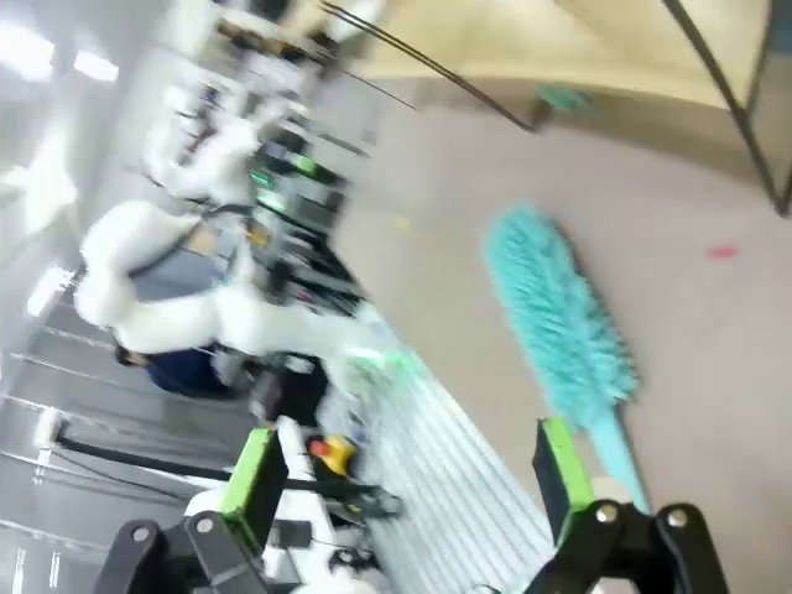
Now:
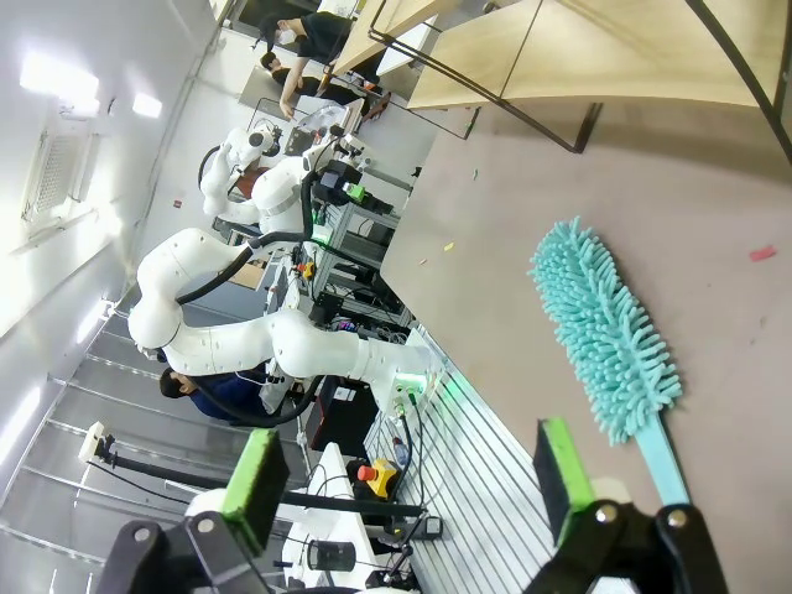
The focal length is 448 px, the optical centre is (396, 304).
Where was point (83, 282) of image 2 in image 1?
[36, 253]
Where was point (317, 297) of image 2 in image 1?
[271, 266]
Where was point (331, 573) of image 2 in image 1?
[290, 552]
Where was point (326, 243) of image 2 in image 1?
[280, 210]
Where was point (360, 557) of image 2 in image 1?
[321, 537]
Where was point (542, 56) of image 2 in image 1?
[500, 34]
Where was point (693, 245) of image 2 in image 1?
[651, 237]
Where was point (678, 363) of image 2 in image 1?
[633, 357]
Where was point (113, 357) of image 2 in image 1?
[70, 328]
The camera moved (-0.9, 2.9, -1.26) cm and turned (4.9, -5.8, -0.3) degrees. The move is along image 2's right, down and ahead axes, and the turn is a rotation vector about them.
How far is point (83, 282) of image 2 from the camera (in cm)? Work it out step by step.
Same point in image 1: (36, 253)
Lens distortion: too large to triangulate
Depth by eye ≈ 388.4 cm
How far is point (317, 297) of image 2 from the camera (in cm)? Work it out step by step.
Same point in image 1: (271, 266)
Lens distortion: small
With the camera's turn undone = (271, 266) rotated by (-4.9, 5.8, 0.3) degrees = (319, 304)
Disparity in y = 304 - 297 = 7 px, too small to triangulate
Depth by eye ≈ 261.1 cm
